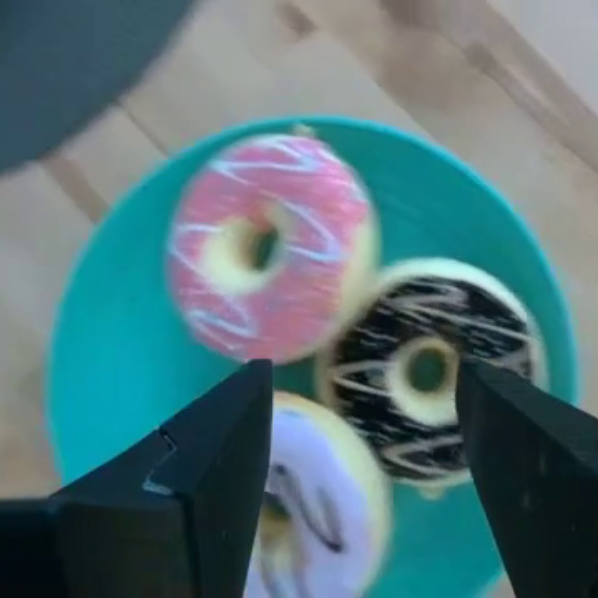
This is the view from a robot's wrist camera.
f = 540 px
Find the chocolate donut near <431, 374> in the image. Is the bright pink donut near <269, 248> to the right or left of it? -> left
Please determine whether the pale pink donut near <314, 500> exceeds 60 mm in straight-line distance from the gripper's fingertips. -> Yes.
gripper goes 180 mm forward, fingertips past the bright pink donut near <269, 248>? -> Yes.
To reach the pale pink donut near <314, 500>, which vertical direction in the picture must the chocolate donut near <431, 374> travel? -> down
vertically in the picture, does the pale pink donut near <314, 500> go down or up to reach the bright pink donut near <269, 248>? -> up
